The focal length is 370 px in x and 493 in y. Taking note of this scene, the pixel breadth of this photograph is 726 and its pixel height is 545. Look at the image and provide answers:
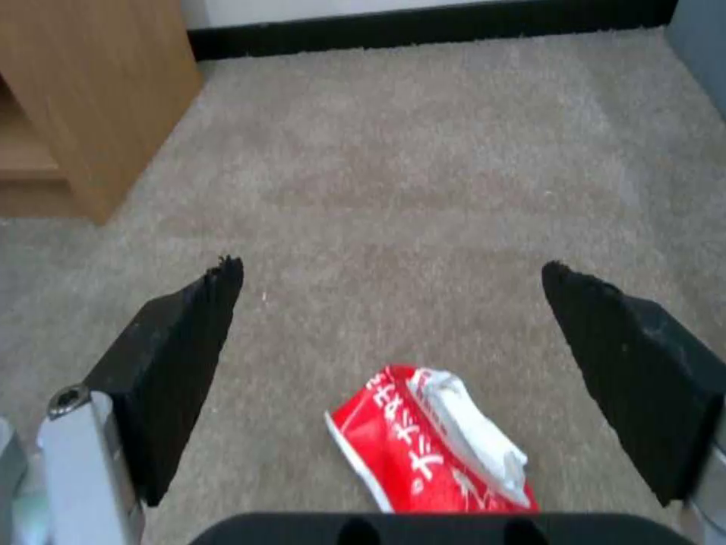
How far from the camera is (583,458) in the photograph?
0.911ft

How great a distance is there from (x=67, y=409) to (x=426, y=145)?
504 millimetres

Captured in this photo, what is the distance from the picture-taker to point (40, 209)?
20.90 inches

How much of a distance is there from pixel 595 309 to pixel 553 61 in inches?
25.00

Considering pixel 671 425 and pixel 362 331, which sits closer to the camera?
pixel 671 425

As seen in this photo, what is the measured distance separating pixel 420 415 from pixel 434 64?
1.726 feet

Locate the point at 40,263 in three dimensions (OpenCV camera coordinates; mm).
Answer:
(-421, -9, 482)

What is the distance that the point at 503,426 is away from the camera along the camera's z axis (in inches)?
11.76

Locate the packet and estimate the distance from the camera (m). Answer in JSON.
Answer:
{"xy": [424, 448], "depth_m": 0.281}

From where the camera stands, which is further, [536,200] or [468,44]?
[468,44]

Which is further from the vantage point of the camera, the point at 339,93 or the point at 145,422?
the point at 339,93

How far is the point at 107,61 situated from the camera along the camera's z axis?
51.4 centimetres

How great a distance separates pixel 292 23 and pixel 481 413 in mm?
654

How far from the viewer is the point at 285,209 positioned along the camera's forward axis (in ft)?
1.583

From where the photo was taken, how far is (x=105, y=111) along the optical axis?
0.512 meters

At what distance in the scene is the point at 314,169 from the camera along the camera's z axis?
524mm

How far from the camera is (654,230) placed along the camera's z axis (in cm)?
38.9

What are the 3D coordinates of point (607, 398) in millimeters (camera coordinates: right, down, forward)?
(63, 24, 94)
